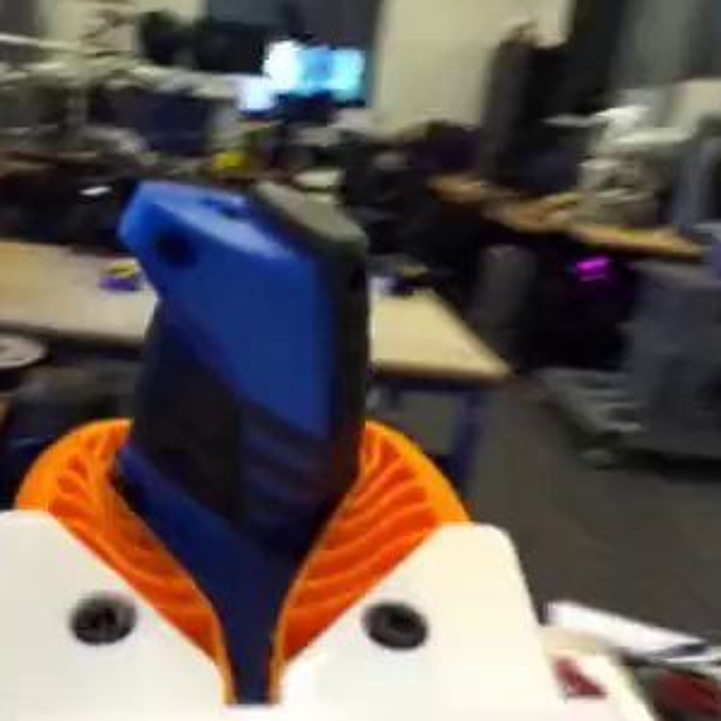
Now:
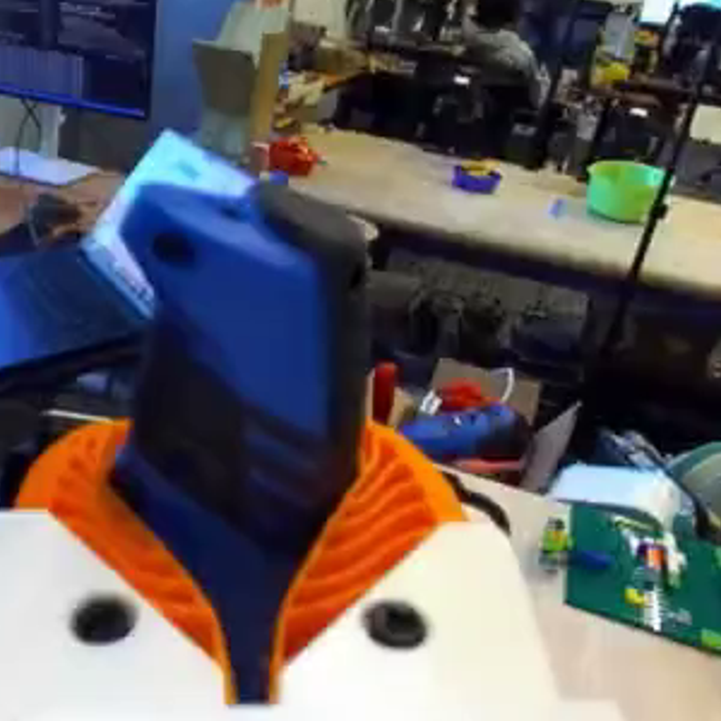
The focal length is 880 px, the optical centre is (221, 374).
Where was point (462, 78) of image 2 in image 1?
[96, 188]
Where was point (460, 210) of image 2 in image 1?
[113, 310]
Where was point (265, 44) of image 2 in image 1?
out of view
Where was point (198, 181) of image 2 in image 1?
out of view
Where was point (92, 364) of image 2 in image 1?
out of view
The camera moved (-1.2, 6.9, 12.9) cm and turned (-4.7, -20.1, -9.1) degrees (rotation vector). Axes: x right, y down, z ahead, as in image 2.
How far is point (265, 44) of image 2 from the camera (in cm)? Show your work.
Match in image 1: out of view, so can't triangulate
Depth ≈ 235.4 cm
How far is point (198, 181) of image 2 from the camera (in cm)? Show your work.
Match in image 1: out of view, so can't triangulate
Depth ≈ 113.8 cm
